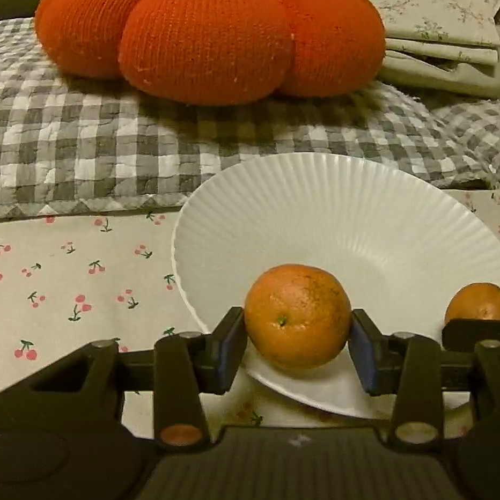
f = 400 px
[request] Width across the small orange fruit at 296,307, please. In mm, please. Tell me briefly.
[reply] The small orange fruit at 296,307: about 38 mm.
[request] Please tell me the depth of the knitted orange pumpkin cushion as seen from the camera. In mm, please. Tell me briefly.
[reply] Somewhere near 245 mm.
